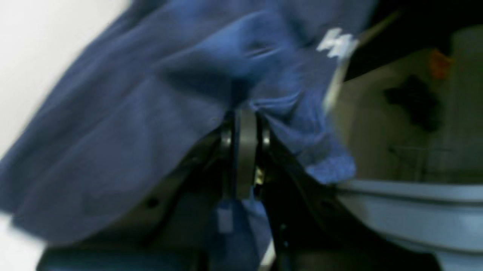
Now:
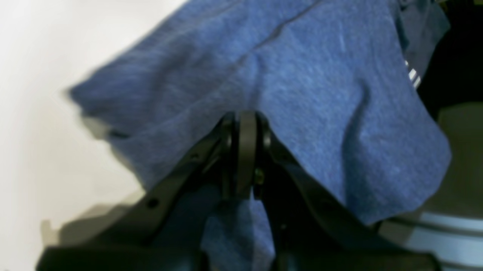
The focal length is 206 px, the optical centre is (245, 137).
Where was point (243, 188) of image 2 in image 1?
on the gripper
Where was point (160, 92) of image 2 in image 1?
[58, 160]
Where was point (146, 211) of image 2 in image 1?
on the gripper
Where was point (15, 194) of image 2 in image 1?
out of view
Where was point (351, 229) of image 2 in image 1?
on the gripper
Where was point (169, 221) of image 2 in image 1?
on the gripper
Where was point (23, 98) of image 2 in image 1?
out of view
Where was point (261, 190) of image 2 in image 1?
on the gripper
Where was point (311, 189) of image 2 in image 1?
on the gripper
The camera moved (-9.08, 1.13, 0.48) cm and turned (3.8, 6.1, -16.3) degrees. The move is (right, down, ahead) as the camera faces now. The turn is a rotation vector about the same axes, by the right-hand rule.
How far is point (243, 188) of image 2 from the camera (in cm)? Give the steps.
In image 1: it moves with the camera, so can't triangulate
Depth: about 10.1 cm
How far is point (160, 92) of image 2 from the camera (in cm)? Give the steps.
In image 1: (58, 160)
Lens distortion: small
With the camera's turn undone = (58, 160) rotated by (-3.8, -6.1, 16.3) degrees = (13, 114)
Disparity in x = 13 - 160 = -147 px
Pixels from centre = 13 - 245 = -232 px
Depth = (focal length * move right - pixels from centre * move ahead) / disparity = (206 * (-9.08) - (-232) * 0.48) / (-147) = (-1870.48 - (-111.36)) / (-147) = -1759.12 / (-147) = 12.0 cm
